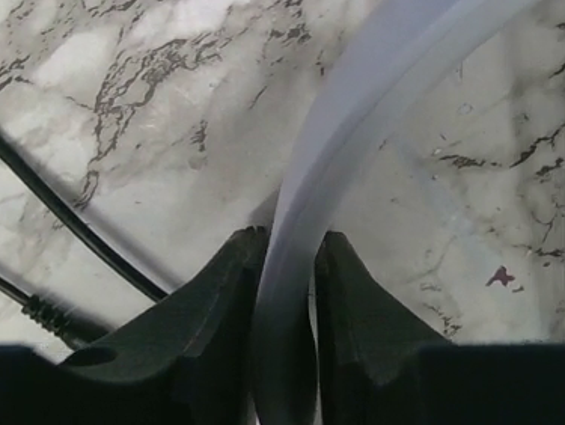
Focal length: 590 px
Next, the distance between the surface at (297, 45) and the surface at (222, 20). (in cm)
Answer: Roughly 1.8 cm.
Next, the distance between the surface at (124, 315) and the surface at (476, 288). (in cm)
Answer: Roughly 9.6 cm.
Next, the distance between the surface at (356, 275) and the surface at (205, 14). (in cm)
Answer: Roughly 7.0 cm.
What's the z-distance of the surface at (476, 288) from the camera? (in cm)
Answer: 15.3 cm.
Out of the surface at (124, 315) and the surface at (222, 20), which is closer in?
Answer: Looks like the surface at (222, 20).
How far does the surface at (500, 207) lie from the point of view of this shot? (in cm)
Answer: Depth: 14.4 cm.
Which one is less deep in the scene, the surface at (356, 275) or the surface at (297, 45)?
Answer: The surface at (356, 275) is closer.
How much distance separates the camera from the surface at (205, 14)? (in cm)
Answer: 13.5 cm, roughly.
